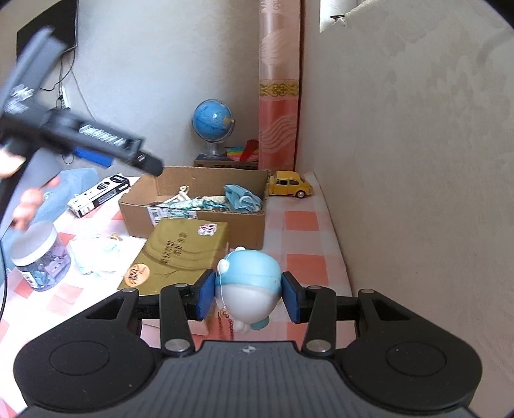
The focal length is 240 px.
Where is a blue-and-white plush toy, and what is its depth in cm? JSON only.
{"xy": [249, 288], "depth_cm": 12.2}
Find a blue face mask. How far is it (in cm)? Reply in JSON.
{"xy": [241, 199], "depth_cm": 33.7}
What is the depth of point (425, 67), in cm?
12.3
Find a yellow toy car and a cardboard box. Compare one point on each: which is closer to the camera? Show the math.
Yellow toy car: at (286, 183), depth ≈ 46.2 cm
Cardboard box: at (141, 216), depth ≈ 33.4 cm
Compare the depths: 33.4 < 46.2
Closer: cardboard box
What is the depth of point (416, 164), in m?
0.16
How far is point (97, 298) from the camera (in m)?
0.26
